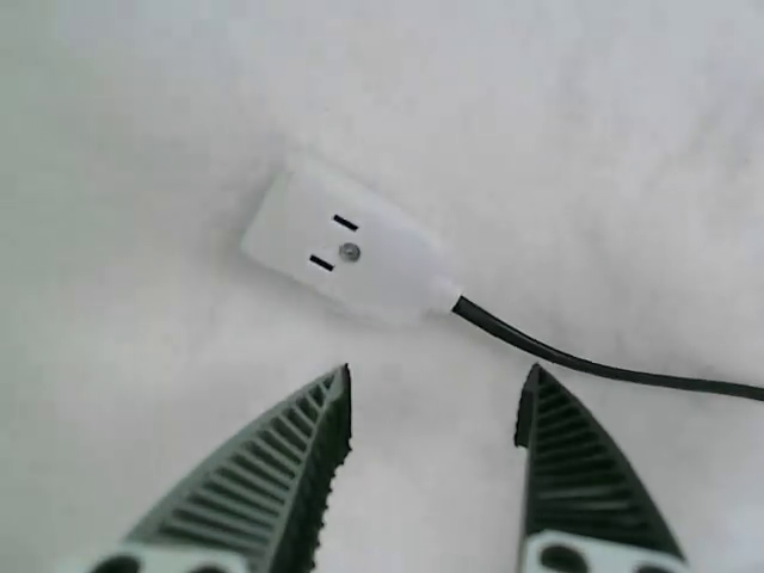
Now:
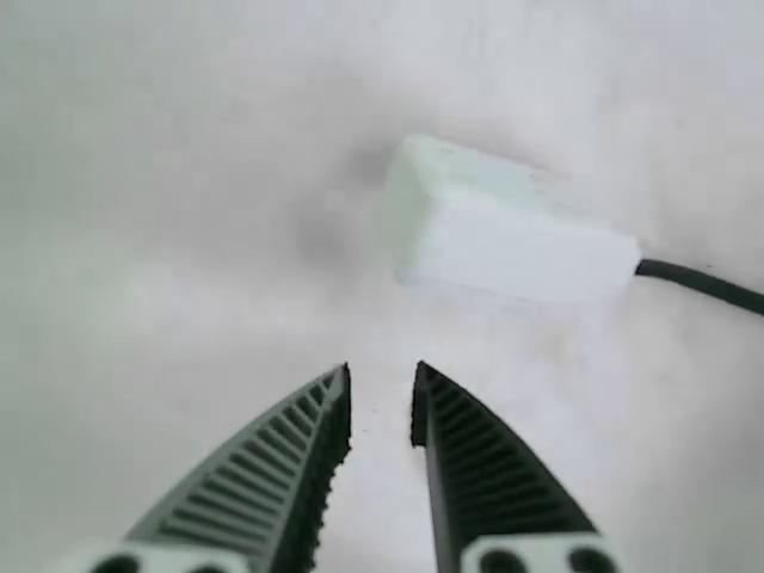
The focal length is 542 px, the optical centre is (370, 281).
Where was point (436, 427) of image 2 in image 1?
on the gripper
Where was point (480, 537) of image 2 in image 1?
on the gripper
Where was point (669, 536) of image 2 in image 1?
out of view
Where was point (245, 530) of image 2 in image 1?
on the gripper
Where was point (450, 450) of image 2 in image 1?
on the gripper
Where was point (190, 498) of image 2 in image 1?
on the gripper
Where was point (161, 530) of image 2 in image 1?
on the gripper
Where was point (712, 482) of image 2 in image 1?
out of view
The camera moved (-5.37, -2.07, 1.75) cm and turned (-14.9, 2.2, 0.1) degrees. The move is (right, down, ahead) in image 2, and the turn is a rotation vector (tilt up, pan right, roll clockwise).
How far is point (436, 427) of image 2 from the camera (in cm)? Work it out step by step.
Same point in image 1: it moves with the camera, so can't triangulate
Estimated depth ≈ 11.0 cm
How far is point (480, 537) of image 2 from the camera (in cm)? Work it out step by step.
Same point in image 1: it moves with the camera, so can't triangulate
Estimated depth ≈ 8.4 cm
